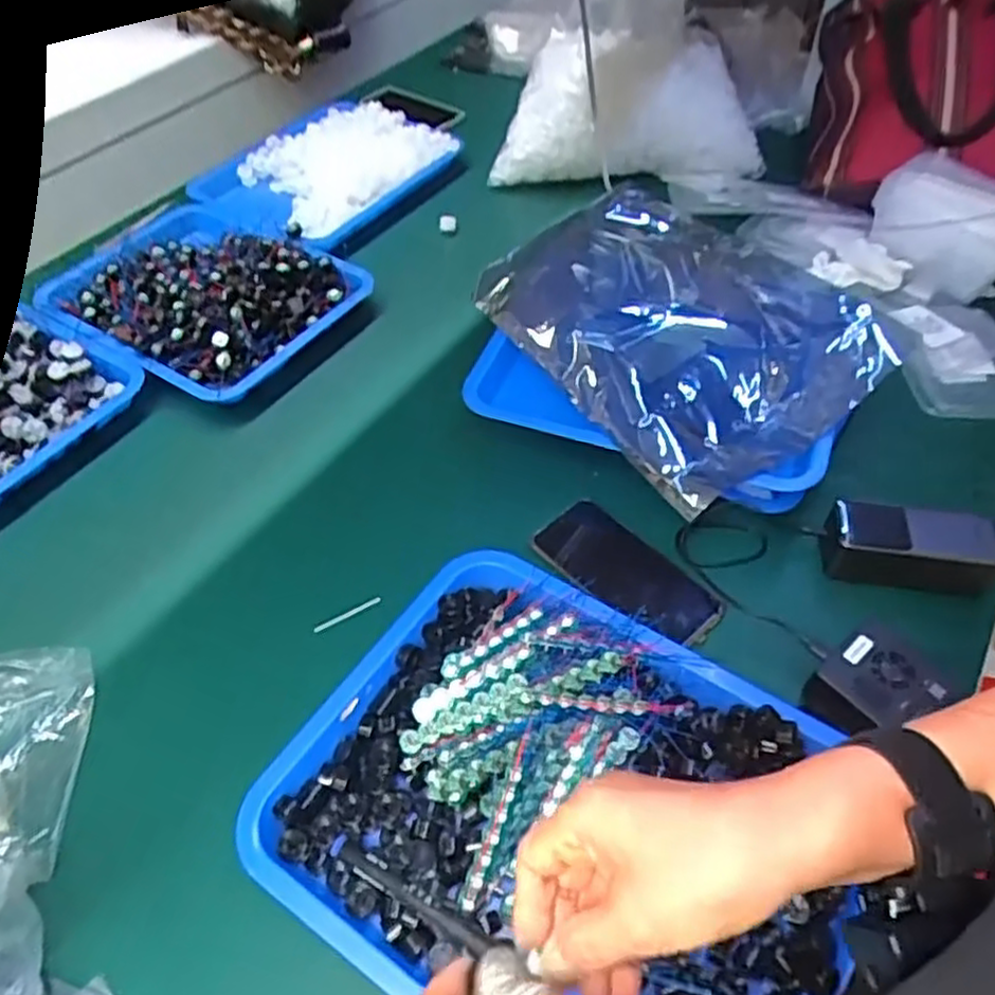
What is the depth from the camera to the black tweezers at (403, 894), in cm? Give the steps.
Edge pixels: (331, 846), (488, 950)
Real size across the line of sight ≈ 11.9 cm
Size in pixels = √((488 − 331)² + (950 − 846)²) = 188 px
Focal length ≈ 770 px
Depth = focal length × real size ÷ size in pixels = 770 × 11.9 ÷ 188 = 48.7 cm
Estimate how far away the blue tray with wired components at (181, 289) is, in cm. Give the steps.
Edge pixels: (35, 304), (372, 278)
Real size across the line of sight ≈ 37.6 cm
Size in pixels = √((372 − 35)² + (304 − 278)²) = 338 px
Depth = focal length × real size ÷ size in pixels = 770 × 37.6 ÷ 338 = 85.7 cm
